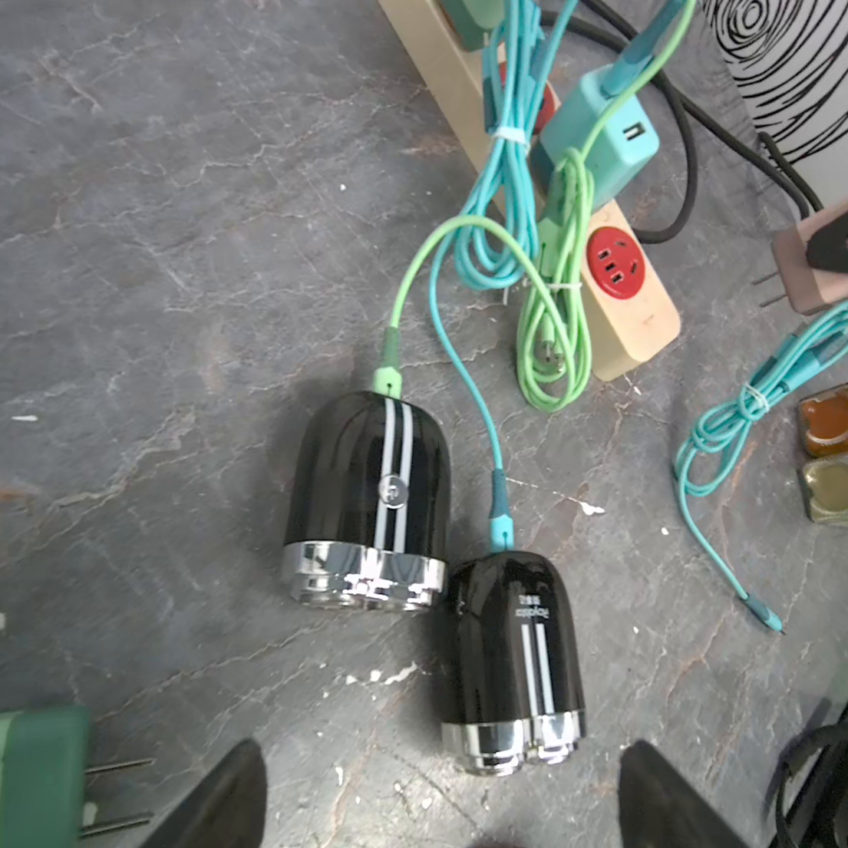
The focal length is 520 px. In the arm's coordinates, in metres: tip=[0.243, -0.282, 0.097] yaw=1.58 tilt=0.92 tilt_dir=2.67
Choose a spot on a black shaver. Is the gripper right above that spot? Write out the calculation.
Black shaver: at (371, 487)
Where the gripper would land: (301, 709)
Gap right in the picture ~ 0.008 m
Gap up in the picture ~ 0.064 m
Picture right, in the arm's axes = (cos(yaw), sin(yaw)) = (cos(1.58), sin(1.58)) = (-0.009, 1.000)
Picture up, in the arm's axes = (-sin(yaw), cos(yaw)) = (-1.000, -0.009)
Move = gap right * picture right + gap up * picture up = 0.008 * (-0.009, 1.000) + 0.064 * (-1.000, -0.009) = (-0.064, 0.007) m
Goal = tip + move = (0.243, -0.282) + (-0.064, 0.007) = (0.179, -0.275) m
Length of the move = sqrt((-0.064)**2 + 0.007**2) = 0.064 m
Lined up (within 0.02 m)? 0.064 >= 0.02, so no
